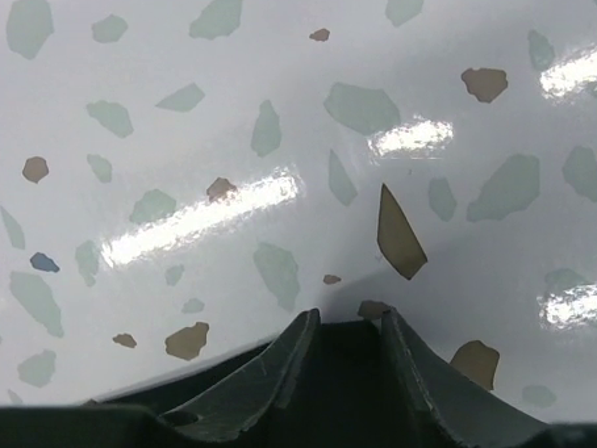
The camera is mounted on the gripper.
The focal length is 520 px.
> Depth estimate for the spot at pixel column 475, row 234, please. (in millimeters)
136
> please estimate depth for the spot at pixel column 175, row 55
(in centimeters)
15.2
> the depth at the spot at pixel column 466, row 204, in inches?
5.3
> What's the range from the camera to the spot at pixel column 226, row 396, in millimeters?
85
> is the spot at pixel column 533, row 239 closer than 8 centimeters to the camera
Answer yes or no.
no
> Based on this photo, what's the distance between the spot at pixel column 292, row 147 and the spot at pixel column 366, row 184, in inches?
0.9
